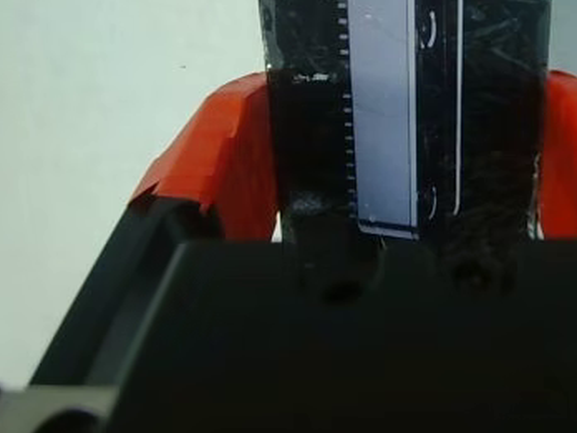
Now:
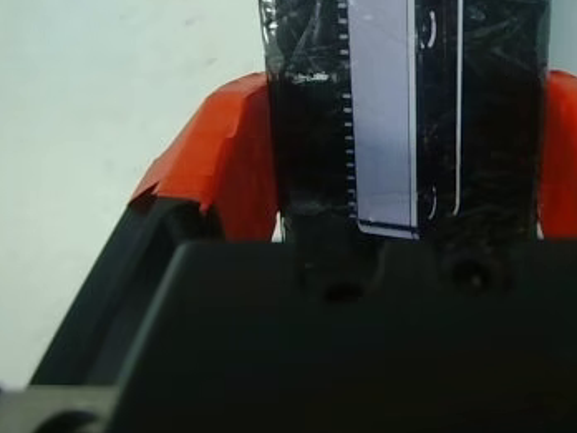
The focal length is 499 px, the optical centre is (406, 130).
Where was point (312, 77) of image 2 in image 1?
moved
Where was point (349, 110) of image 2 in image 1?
moved
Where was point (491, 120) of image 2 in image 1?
moved
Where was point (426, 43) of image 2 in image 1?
moved
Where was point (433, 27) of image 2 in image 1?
moved
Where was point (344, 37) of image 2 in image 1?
moved
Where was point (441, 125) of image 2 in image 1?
moved
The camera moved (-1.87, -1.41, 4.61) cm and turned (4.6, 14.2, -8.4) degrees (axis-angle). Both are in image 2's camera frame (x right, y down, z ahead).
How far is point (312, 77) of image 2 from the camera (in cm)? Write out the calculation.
In image 1: it moved, so can't triangulate
Depth ≈ 10.7 cm
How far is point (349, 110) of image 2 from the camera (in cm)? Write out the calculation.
In image 1: it moved, so can't triangulate
Depth ≈ 10.7 cm
